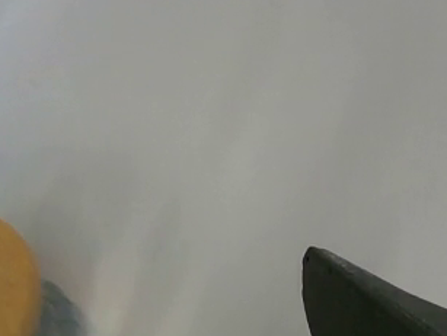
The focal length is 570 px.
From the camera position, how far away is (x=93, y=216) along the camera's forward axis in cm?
43.4

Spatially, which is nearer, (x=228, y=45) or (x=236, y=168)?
(x=236, y=168)

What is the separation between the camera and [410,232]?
0.381 meters

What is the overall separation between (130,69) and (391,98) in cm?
22.7

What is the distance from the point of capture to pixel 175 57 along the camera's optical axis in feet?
1.709

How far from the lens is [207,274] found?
388 mm

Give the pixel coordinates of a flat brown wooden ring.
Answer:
(7, 299)

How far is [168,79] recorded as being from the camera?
0.507 meters

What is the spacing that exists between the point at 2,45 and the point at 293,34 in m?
0.305

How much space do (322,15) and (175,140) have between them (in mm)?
173

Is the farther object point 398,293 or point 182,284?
point 182,284

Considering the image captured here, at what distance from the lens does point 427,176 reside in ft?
1.321

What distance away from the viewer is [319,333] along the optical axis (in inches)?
5.40

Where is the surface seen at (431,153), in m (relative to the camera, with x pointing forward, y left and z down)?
(0.413, -0.140, -0.009)

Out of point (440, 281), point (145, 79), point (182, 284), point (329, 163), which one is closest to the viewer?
point (440, 281)

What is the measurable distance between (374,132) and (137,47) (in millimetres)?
236

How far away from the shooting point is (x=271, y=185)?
421 millimetres

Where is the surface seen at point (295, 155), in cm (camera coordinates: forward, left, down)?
(43.3, -5.2, -0.9)
